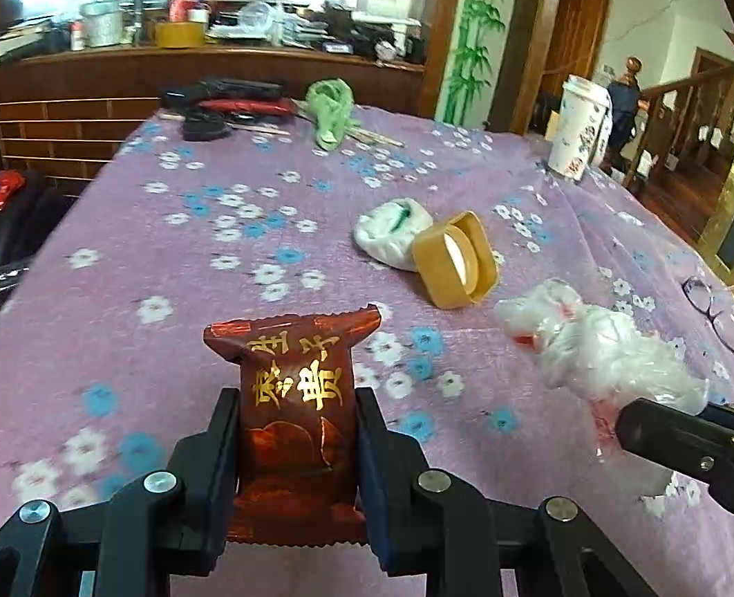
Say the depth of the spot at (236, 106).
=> ~54.8 centimeters
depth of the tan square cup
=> ~30.7 centimeters
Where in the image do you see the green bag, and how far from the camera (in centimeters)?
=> (330, 111), 58.6 centimeters
